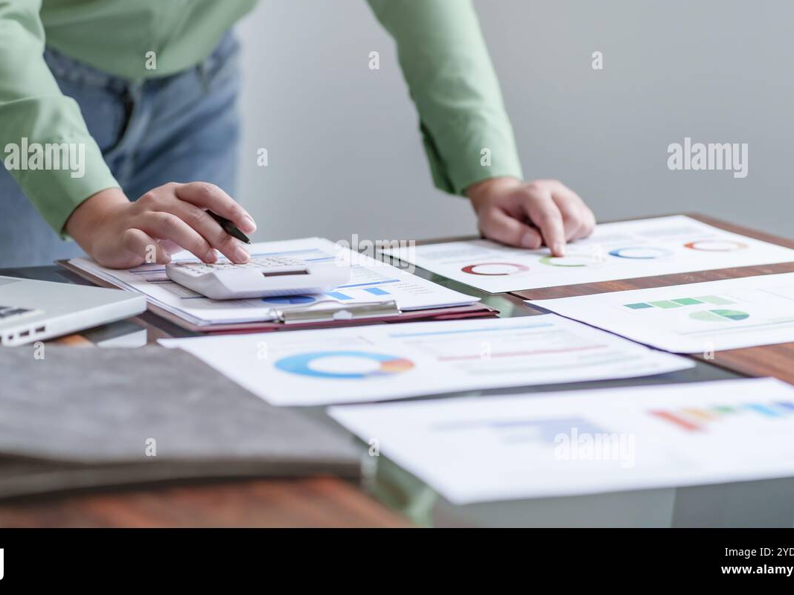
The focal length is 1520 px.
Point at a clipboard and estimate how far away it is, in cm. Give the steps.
Location: (303, 314)
Endpoints: (56, 264), (497, 314)
Size in pixels = sqrt((497 - 56)^2 + (314 - 264)^2) = 444 px
True size: about 30.0 cm
Depth = focal length * true size / size in pixels = 1520 * 30.0 / 444 = 102.7 cm
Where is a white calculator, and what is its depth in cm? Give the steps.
Location: (258, 277)
Endpoints: (167, 277), (351, 274)
Size in pixels = sqrt((351 - 167)^2 + (277 - 274)^2) = 184 px
True size: about 13.0 cm
Depth = focal length * true size / size in pixels = 1520 * 13.0 / 184 = 107.4 cm
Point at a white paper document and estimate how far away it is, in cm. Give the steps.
Location: (423, 358)
Endpoints: (159, 342), (690, 361)
Size in pixels = sqrt((690 - 159)^2 + (361 - 342)^2) = 531 px
True size: about 32.7 cm
Depth = focal length * true size / size in pixels = 1520 * 32.7 / 531 = 93.6 cm
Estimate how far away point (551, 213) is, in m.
1.295
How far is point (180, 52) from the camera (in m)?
1.516
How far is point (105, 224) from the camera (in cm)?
117.4
